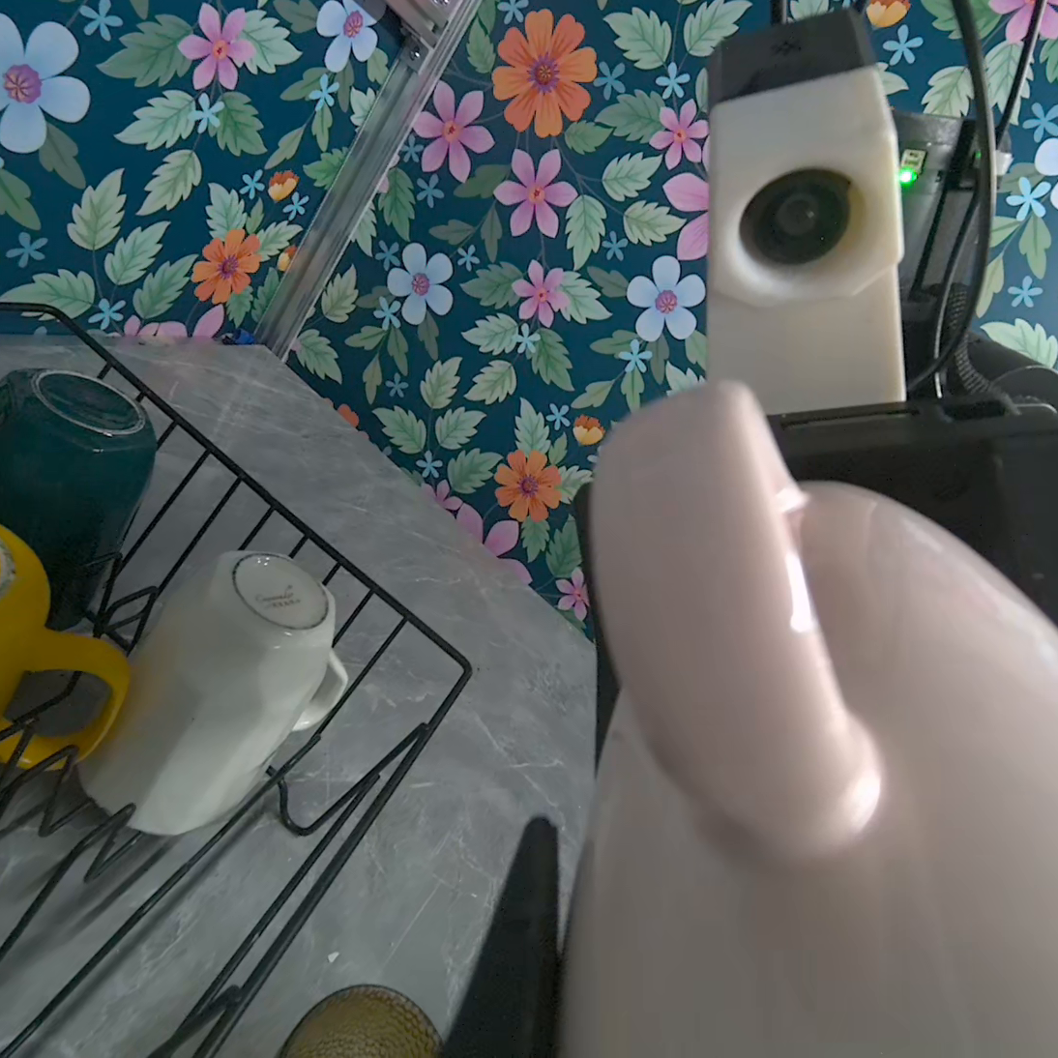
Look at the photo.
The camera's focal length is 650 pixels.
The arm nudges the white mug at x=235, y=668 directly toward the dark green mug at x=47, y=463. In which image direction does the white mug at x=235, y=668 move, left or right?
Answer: left
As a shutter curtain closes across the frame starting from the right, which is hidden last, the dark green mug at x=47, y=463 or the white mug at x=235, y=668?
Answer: the dark green mug
